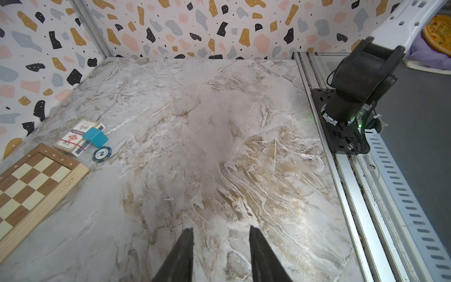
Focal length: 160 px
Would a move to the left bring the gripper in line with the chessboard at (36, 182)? yes
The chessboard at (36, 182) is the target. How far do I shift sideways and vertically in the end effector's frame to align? 33.7 cm left / 9.5 cm down
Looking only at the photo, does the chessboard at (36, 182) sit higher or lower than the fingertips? higher
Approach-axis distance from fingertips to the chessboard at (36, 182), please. approx. 16.6 cm
